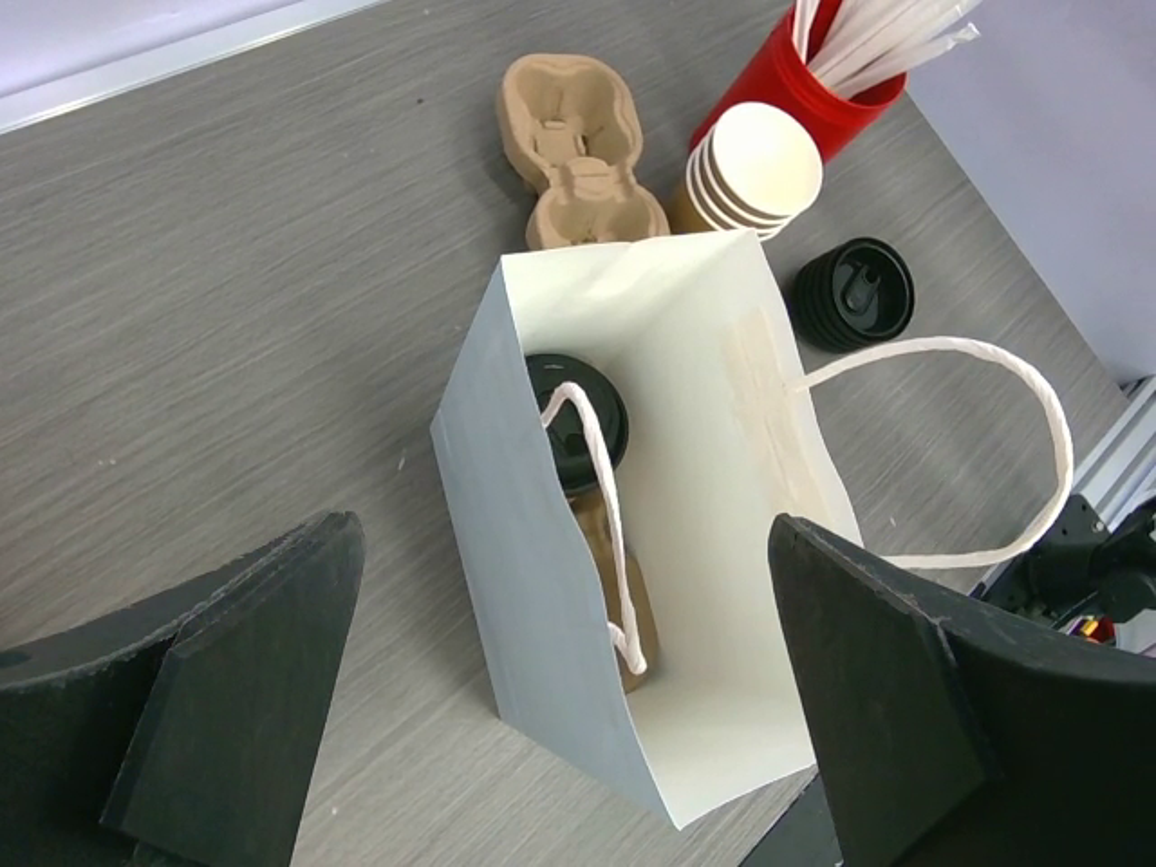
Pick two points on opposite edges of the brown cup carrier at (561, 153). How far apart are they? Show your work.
Real span ≈ 10.5 cm
Edge pixels: (514, 165), (642, 133)
Apparent span = √((642 − 514)² + (165 − 133)²) = 132 px
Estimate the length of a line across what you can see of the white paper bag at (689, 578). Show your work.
Real span ≈ 19.6 cm
Edge pixels: (596, 778), (796, 351)
Apparent span = √((796 − 596)² + (778 − 351)²) = 472 px
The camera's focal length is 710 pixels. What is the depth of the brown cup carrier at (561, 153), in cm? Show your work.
Depth = focal length × real span / apparent span = 710 × 10.5 / 132 = 56.5 cm
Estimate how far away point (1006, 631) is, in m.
0.083
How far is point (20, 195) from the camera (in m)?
0.458
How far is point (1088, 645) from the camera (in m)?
0.079
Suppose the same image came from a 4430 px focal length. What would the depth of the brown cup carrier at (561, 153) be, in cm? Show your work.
Depth = focal length × real span / apparent span = 4430 × 10.5 / 132 = 352.4 cm
